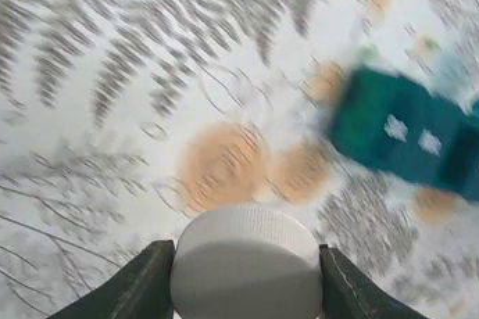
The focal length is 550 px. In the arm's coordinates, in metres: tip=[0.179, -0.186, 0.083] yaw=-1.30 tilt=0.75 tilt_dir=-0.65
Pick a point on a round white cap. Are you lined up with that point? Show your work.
Round white cap: at (245, 278)
Spot straight below the gripper: (246, 259)
Error right in the picture ≈ -0.011 m
Error up in the picture ≈ 0.006 m, ignoring height (the point only appears below the landing spot because of the viewpoint)
Picture right, in the arm's axes = (cos(yaw), sin(yaw)) = (cos(-1.30), sin(-1.30)) = (0.267, -0.964)
Picture up, in the arm's axes = (-sin(yaw), cos(yaw)) = (0.964, 0.267)
Move = error right × picture right + error up × picture up = -0.011 × (0.267, -0.964) + 0.006 × (0.964, 0.267) = (0.003, 0.012) m
Target = tip + move = (0.179, -0.186) + (0.003, 0.012) = (0.182, -0.174) m
Length of the move = √(0.003² + 0.012²) = 0.012 m
Lined up (within 0.02 m)? 0.012 < 0.02, so yes
